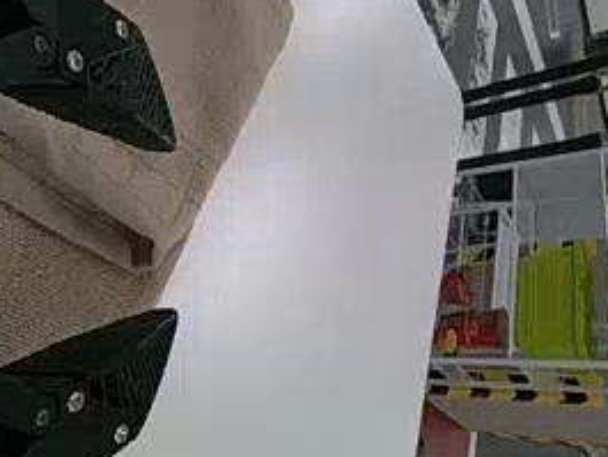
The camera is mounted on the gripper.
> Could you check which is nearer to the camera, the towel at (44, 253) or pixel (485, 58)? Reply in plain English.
The towel at (44, 253) and pixel (485, 58) differ in depth, and the closer of them is the towel at (44, 253).
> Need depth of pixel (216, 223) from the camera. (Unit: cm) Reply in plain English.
The camera depth at pixel (216, 223) is 33.2 centimeters.
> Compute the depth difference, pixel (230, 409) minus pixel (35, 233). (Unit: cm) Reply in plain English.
From the camera, pixel (230, 409) is more distant than pixel (35, 233) by 8.7 centimeters.
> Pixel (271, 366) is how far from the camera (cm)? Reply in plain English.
From the lens, pixel (271, 366) is about 35.8 centimeters away.
